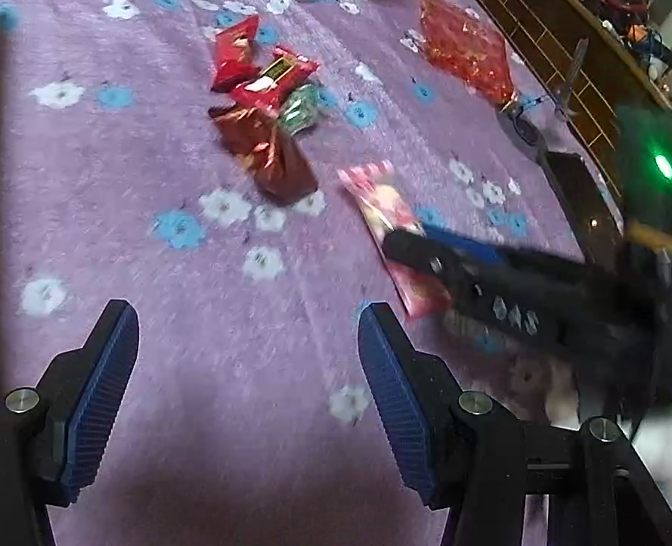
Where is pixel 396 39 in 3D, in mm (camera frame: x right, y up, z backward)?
(68, 226, -420)

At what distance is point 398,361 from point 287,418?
113 millimetres

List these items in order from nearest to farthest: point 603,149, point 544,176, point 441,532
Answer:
point 441,532
point 544,176
point 603,149

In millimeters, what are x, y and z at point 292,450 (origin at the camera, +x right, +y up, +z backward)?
(-16, -76, -189)

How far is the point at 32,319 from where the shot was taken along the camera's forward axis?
0.156 metres

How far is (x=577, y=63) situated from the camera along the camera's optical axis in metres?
0.388

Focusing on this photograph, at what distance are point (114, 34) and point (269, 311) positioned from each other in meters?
0.205

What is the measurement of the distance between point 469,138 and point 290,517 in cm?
33.4

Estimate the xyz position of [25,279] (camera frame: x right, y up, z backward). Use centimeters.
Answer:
(-12.6, -0.7, -16.1)

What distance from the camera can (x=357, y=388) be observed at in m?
0.219

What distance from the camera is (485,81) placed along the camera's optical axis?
444 millimetres

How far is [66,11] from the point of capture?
23.5cm

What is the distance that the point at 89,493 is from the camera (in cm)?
13.9

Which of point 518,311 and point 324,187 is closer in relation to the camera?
point 518,311

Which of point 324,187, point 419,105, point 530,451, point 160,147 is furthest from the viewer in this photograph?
point 419,105

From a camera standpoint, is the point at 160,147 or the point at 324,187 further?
the point at 324,187

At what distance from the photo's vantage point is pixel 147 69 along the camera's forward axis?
24.8 cm

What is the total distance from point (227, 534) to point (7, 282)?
135mm

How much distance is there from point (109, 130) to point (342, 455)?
7.85 inches

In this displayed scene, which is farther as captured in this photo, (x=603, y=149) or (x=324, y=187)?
(x=603, y=149)

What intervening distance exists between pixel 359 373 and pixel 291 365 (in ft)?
0.117

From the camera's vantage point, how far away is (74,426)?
0.068 m

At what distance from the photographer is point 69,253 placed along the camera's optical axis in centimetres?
17.7
